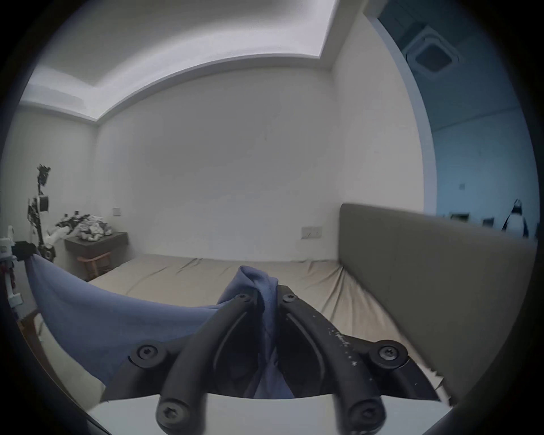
Pixel (165, 260) — depth?
1.28 m
Report the point-to-point distance between pixel (369, 91) and pixel (321, 103).
0.58 m
Check whether the distance from the camera to pixel (324, 166) is below 0.5 m. True or false?
false
farther from camera: pixel (321, 103) than pixel (369, 91)? True or false?
true
How far does the camera sit from pixel (341, 143)?
1.24 m
Camera-to-pixel (373, 200) range?
0.88 m
What is the depth value of pixel (291, 176)?
1.28 m
Any idea how far pixel (324, 166) is from pixel (373, 200)?
0.54 m
